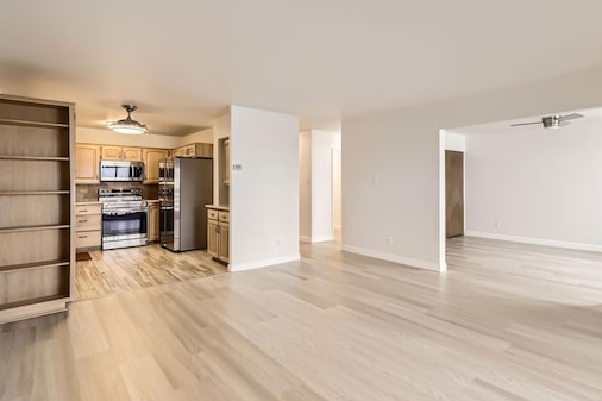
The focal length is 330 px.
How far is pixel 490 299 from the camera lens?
11.7 feet

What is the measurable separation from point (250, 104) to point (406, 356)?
385 cm

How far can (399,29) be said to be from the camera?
7.87 feet

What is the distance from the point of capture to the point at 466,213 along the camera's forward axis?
26.2 ft

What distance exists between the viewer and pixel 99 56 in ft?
10.3

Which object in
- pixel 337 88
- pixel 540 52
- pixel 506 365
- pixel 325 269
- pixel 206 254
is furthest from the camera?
pixel 206 254

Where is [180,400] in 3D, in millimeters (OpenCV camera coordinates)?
(-700, 1169, 2077)

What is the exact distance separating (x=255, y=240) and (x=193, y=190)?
205 cm

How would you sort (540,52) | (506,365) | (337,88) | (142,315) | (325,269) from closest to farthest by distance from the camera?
(506,365)
(540,52)
(142,315)
(337,88)
(325,269)

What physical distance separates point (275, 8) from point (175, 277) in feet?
12.3

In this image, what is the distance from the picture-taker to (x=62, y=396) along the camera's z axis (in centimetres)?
217

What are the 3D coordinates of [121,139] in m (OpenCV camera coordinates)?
(-3.87, -1.34, 7.51)

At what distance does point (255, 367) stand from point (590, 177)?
7003 millimetres

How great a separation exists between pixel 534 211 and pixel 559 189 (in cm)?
64

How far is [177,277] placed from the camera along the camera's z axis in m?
4.71

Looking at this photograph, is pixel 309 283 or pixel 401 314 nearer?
pixel 401 314

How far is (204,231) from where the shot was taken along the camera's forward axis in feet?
22.1

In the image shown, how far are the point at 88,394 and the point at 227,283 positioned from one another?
226cm

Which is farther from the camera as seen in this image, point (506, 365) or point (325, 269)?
point (325, 269)

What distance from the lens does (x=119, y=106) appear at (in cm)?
514

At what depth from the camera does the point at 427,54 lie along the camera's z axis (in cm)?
287

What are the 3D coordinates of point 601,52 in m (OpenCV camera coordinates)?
(2.70, -1.33, 2.72)

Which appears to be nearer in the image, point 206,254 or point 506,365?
point 506,365
